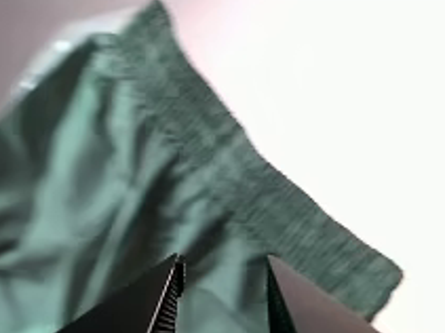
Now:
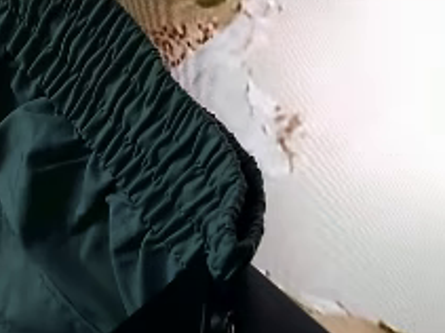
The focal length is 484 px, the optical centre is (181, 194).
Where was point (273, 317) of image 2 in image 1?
on the gripper
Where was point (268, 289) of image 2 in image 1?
on the gripper
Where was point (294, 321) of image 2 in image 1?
on the gripper
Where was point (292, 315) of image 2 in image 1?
on the gripper
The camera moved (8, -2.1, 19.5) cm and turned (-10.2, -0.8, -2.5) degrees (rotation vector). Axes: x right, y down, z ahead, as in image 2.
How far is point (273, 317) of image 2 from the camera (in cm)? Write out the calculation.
In image 1: it moves with the camera, so can't triangulate
Depth ≈ 11.6 cm
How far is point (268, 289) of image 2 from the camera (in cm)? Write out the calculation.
In image 1: it moves with the camera, so can't triangulate
Depth ≈ 13.3 cm
